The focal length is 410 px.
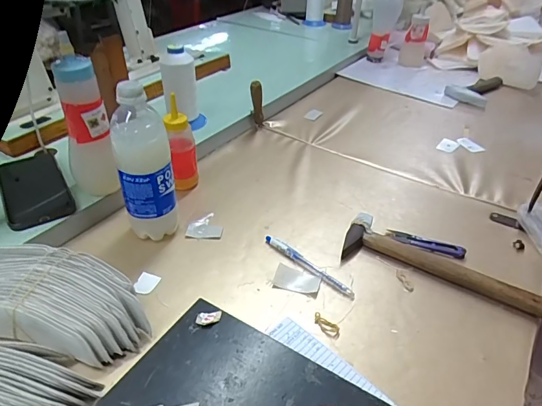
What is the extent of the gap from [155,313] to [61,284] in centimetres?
10.0

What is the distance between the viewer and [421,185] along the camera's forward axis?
2.175ft

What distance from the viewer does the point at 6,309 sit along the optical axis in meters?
0.38

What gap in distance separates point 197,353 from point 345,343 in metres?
0.15

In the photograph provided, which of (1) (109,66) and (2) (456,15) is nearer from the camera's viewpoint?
(1) (109,66)

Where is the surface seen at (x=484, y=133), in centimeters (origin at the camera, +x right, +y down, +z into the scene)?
(42.5, -13.9, 81.2)

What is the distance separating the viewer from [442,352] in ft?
1.38

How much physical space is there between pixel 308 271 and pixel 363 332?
101mm

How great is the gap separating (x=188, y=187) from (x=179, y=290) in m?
0.20

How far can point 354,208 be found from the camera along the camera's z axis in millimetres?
609

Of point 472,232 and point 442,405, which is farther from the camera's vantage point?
point 472,232

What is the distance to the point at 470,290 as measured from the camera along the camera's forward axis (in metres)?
0.48

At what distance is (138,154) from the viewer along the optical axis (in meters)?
0.46

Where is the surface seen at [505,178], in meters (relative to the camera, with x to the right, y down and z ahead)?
(0.396, -0.042, 0.688)

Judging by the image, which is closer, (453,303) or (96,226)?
(453,303)

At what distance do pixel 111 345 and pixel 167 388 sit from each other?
0.08m

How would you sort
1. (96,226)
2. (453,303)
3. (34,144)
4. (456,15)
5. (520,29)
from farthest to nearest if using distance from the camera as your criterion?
(456,15) → (520,29) → (34,144) → (96,226) → (453,303)

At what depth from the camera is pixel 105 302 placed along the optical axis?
1.303 feet

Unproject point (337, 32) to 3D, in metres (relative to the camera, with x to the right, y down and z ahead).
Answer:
(0.204, -0.519, 1.241)

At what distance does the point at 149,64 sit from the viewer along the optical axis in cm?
90.7

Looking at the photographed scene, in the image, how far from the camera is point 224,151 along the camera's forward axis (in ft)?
2.34

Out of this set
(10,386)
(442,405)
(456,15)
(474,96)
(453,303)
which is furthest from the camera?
(456,15)

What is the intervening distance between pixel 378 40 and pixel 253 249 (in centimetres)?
79.1
